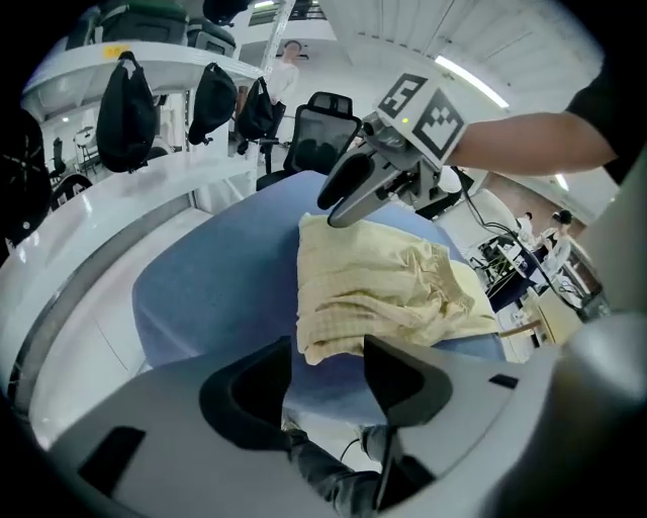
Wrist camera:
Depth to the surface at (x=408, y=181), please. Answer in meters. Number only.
0.152

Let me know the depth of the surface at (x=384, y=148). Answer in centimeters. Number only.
13.7

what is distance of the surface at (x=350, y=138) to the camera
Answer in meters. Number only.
0.983

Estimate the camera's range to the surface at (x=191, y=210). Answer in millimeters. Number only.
912

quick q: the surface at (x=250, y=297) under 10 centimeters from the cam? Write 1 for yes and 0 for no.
0

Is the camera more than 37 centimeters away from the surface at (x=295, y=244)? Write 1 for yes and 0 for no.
0

